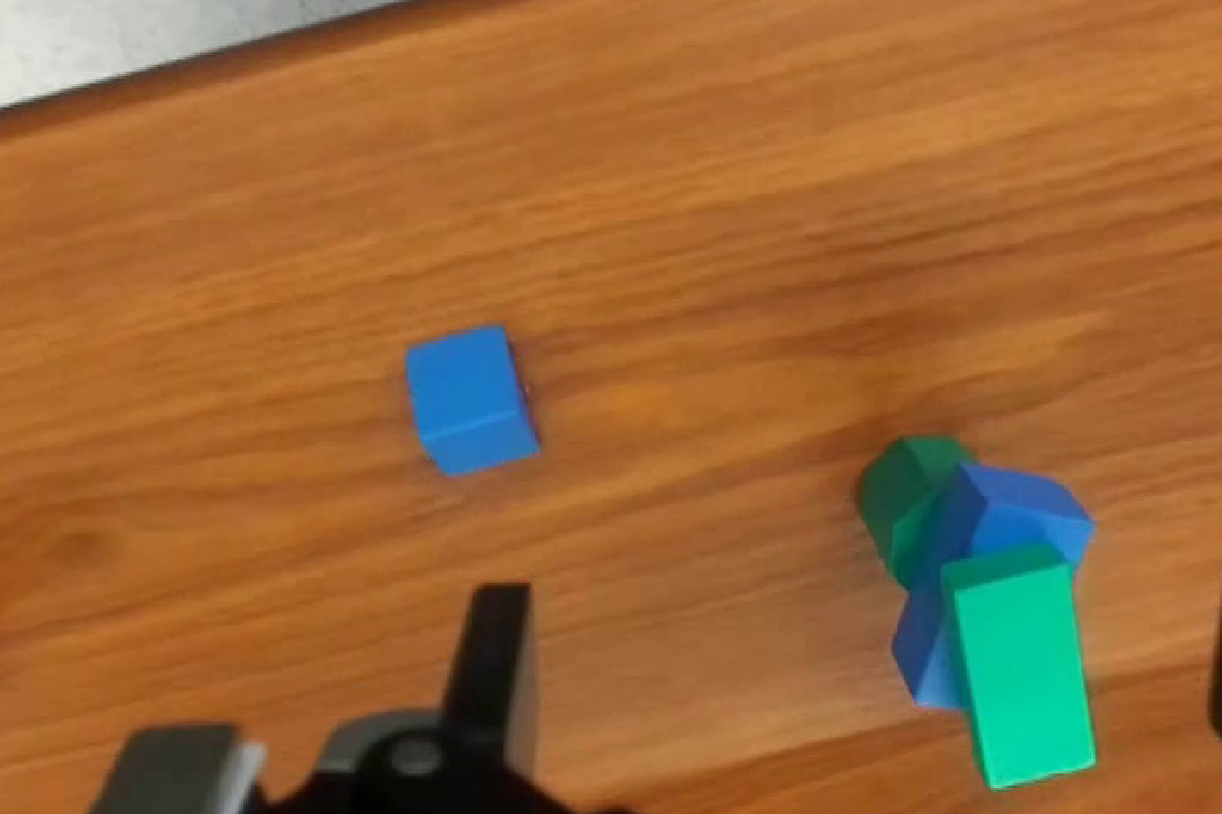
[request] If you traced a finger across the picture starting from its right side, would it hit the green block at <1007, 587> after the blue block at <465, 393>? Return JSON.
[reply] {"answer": "no"}
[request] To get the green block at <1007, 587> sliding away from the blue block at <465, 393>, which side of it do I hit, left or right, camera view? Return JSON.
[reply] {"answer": "left"}
